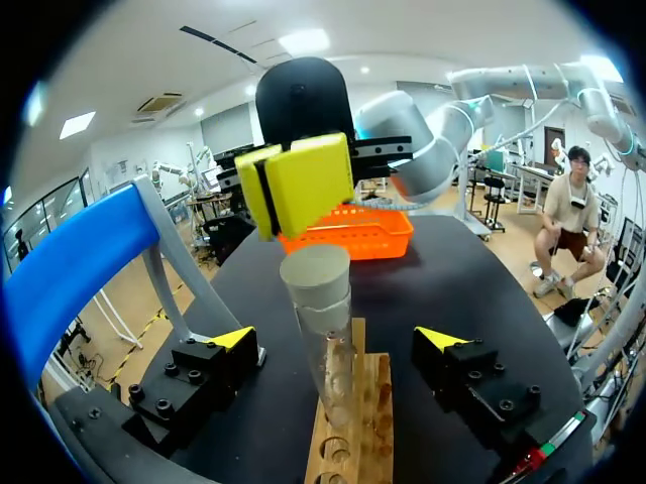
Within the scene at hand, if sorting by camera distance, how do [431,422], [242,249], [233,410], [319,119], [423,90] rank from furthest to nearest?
[423,90]
[242,249]
[233,410]
[431,422]
[319,119]

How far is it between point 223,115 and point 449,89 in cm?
597.7

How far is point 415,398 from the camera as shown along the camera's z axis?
0.194 meters

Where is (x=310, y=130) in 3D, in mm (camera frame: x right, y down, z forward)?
(-15, -82, 127)

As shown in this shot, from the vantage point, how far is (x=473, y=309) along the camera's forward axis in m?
0.295

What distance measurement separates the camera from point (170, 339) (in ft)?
0.952

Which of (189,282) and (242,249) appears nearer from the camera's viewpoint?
(189,282)

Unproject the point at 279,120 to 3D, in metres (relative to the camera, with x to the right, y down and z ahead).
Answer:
(-0.038, -0.093, 0.127)

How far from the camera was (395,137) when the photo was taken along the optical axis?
0.118 metres

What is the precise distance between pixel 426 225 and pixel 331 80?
0.554 meters

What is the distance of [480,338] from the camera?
243mm

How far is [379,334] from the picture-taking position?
29.1 cm

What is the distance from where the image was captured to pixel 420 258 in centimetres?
44.6

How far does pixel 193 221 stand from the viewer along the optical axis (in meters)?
3.222

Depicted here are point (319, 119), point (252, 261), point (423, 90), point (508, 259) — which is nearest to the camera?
point (319, 119)

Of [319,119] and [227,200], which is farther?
[227,200]

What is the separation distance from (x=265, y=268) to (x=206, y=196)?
171.6 cm

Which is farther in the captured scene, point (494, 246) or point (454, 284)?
point (494, 246)

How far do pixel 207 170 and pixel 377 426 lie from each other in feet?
7.780

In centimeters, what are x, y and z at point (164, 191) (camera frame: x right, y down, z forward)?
(-388.7, -141.0, 363.4)

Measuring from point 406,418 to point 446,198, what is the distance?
378.5 cm

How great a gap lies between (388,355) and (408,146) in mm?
232

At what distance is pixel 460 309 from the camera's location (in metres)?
0.303
